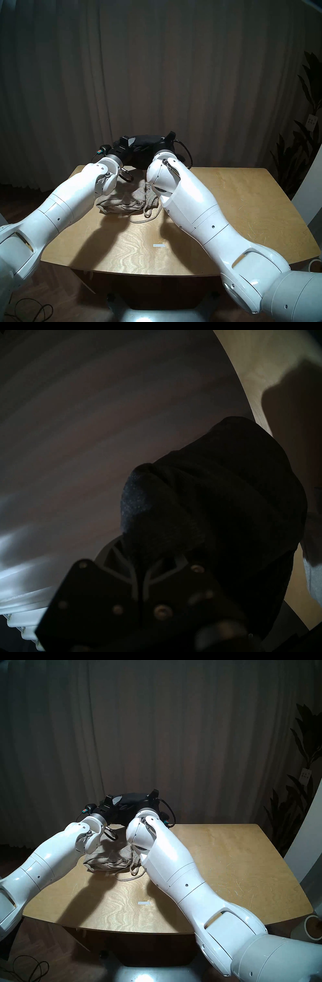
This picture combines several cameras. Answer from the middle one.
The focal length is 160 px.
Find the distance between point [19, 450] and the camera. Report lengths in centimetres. 67.2 cm
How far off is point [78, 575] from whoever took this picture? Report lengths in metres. 0.064 m
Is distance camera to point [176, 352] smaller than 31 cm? no
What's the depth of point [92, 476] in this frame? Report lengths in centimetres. 76.8 cm
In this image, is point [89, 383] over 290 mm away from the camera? yes
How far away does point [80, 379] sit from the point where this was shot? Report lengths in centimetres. 63.8 cm
